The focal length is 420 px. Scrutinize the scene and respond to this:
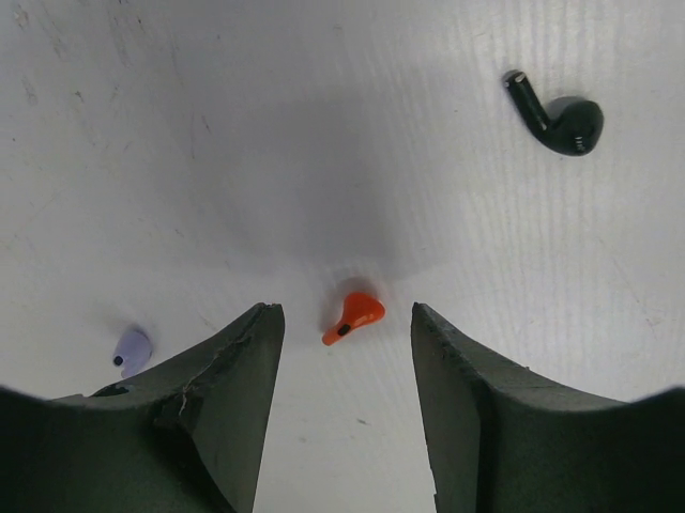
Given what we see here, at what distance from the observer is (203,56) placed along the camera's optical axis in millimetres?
127

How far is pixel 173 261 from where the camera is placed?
16.7 cm

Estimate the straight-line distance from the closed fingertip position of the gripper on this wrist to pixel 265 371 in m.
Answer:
0.037

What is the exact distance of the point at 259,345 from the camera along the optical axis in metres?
0.116

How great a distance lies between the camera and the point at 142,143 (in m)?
0.143

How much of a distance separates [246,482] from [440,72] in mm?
125

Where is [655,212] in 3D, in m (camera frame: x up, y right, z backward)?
(0.017, 0.107, -0.142)

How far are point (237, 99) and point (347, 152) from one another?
39mm

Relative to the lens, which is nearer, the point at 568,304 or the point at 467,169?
the point at 467,169

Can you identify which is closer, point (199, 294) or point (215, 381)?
point (215, 381)

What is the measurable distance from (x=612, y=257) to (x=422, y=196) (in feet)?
0.244

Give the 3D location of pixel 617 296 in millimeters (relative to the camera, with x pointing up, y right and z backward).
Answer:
(-14, 106, -161)

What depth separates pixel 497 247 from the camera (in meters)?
0.153

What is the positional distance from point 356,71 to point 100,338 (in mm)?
164

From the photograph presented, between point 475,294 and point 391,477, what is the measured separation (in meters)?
0.130

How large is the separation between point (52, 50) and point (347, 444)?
207 mm

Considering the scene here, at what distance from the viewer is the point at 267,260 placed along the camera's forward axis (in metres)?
0.164

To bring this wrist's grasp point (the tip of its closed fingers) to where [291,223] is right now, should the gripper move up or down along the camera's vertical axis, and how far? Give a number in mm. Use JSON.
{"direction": "up", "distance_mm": 32}

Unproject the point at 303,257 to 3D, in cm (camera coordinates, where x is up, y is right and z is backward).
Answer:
(0.1, -1.5, -16.1)

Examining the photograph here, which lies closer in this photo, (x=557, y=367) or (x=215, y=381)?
(x=215, y=381)

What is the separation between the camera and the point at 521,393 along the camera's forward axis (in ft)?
0.229

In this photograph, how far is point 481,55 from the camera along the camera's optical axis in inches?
4.77

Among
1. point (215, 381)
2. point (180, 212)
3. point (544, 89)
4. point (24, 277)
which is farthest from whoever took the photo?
point (24, 277)

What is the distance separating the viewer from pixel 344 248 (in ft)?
0.520

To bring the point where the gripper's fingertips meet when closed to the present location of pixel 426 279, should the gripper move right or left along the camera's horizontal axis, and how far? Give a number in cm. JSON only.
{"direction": "right", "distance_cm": 3.2}

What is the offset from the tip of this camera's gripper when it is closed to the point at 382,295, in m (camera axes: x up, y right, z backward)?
(0.004, 0.016, -0.019)

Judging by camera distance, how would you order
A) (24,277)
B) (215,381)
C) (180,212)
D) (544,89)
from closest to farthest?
(215,381), (544,89), (180,212), (24,277)
